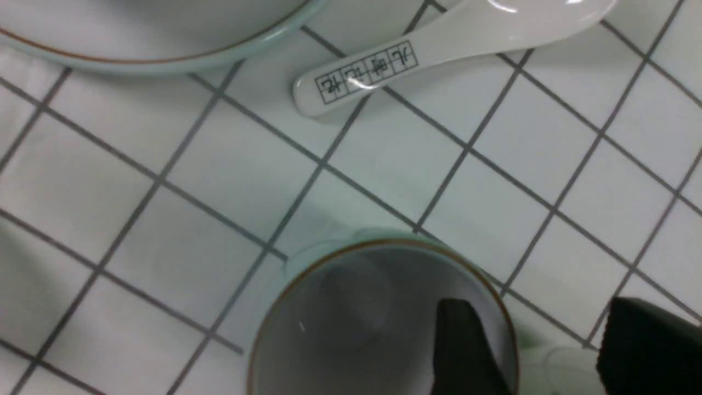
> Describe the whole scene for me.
A pale green cup with a brown rim sits on a white surface with a dark grid pattern, and two dark gripper fingers are at its right side. Above it lie a white spoon with dark markings on the handle and part of a pale dish with a brown rim.
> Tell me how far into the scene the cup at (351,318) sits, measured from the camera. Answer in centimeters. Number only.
20.7
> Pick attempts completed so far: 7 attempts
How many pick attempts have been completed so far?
So far, 7 attempts have been completed.
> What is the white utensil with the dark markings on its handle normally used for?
Eating or serving soup
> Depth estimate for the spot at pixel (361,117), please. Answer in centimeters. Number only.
20.5
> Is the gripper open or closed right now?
The gripper is open, with a gap between its two dark fingers.
